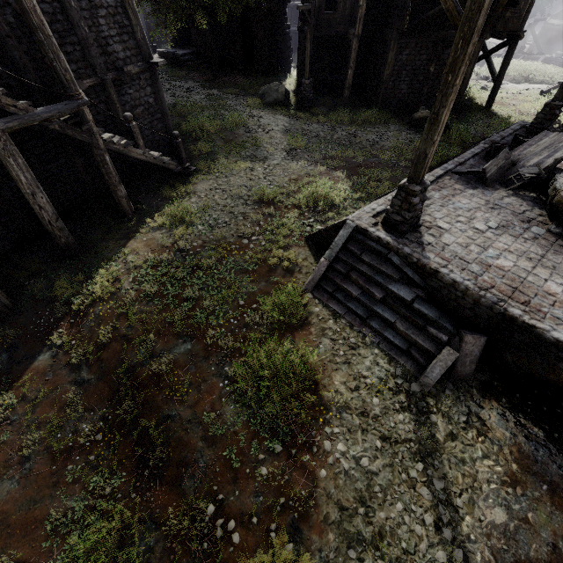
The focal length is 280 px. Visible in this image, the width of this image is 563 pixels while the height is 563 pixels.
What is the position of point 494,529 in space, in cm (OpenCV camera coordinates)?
(345, 401, 456)

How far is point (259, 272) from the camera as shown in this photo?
859 centimetres

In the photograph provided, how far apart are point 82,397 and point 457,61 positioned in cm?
1020

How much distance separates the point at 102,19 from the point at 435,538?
54.7ft

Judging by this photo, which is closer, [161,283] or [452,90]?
[452,90]

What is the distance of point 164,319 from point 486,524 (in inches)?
300

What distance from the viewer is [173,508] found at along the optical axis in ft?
16.8

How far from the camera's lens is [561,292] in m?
5.98

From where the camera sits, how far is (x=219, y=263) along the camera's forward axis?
887 centimetres

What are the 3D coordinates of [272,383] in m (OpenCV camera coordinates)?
(-0.20, 2.20, 6.05)

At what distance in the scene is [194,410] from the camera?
5.90 m

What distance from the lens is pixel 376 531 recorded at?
14.9 ft

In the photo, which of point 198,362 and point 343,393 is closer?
point 343,393

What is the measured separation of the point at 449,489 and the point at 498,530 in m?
0.77

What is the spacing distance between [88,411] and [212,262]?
15.8 ft

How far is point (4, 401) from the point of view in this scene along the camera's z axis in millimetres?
6258

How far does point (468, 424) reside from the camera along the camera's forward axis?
5.63 meters

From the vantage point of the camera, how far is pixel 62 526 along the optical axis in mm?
5012

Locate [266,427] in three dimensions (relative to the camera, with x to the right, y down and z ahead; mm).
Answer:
(-304, 2894, 5562)

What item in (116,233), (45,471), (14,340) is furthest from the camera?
(116,233)

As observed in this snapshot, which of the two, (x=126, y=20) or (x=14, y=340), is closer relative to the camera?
(x=14, y=340)

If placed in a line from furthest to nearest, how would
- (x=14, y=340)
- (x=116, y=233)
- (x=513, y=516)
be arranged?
(x=116, y=233), (x=14, y=340), (x=513, y=516)

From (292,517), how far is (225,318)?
14.3 feet
